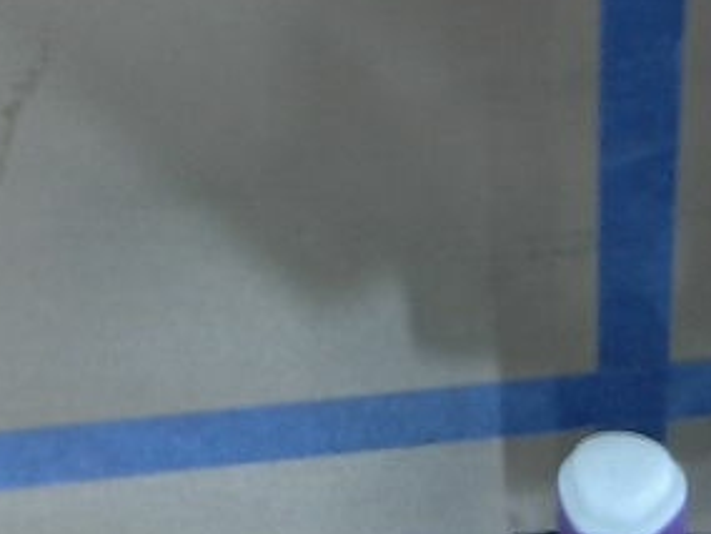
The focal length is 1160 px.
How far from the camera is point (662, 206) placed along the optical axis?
0.521 feet

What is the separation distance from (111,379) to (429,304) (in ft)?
0.16

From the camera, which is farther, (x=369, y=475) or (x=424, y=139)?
(x=369, y=475)

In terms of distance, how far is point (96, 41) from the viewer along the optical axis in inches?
6.23

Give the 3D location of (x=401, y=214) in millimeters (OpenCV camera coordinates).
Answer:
(7, -7, 165)

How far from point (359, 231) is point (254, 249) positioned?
15 mm

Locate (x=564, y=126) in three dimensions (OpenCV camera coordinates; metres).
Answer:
(0.028, -0.019, 0.155)

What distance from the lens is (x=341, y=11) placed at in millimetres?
153

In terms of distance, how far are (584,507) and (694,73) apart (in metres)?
0.06

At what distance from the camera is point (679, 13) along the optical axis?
0.479ft

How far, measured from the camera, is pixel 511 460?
180 mm

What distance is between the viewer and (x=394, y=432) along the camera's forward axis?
0.591 feet

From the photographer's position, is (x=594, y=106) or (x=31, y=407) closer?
(x=594, y=106)

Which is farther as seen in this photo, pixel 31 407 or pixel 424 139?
pixel 31 407

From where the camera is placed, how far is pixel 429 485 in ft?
0.60

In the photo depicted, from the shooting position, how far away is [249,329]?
0.574 ft

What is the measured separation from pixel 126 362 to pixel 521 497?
0.06 m

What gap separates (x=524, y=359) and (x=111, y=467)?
0.212 feet

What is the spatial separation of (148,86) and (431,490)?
7.5 centimetres

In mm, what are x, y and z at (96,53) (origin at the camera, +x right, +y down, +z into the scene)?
(-34, -28, 159)

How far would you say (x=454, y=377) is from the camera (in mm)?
175
